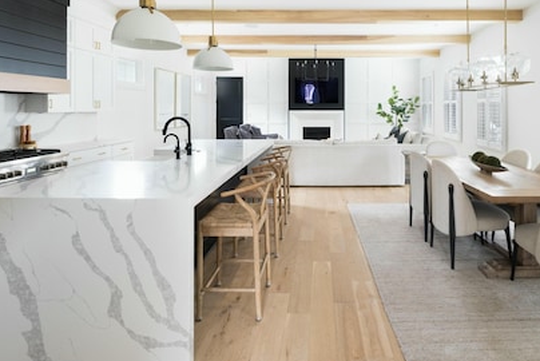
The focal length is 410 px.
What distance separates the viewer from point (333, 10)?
5.56m

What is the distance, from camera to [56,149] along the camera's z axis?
15.3 ft

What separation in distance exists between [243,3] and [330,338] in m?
4.50

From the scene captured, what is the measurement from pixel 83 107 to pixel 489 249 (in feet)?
15.6

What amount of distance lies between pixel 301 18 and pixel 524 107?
11.2 ft

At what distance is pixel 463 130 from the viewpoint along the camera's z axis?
781 centimetres

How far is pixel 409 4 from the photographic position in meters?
5.21

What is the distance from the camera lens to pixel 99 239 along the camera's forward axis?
1981mm

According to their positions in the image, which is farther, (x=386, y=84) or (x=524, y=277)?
(x=386, y=84)

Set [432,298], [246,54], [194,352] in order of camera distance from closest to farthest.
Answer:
[194,352] → [432,298] → [246,54]

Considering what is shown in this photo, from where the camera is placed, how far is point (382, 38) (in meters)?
7.38

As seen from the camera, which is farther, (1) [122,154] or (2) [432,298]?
(1) [122,154]

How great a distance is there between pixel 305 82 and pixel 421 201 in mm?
7281

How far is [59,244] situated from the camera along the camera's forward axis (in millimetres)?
2001

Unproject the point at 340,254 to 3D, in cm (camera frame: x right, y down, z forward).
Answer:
(62, 64, 355)

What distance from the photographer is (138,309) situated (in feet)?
6.58

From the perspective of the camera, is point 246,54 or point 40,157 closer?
point 40,157

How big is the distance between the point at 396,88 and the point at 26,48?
8.70 meters

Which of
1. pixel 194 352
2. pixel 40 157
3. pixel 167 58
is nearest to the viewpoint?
pixel 194 352

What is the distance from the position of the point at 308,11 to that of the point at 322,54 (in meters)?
4.07

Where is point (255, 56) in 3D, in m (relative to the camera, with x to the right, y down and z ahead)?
(-0.31, -3.10, 10.16)

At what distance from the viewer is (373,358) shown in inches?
79.6

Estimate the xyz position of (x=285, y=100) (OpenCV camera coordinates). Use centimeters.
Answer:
(46, -218, 1107)
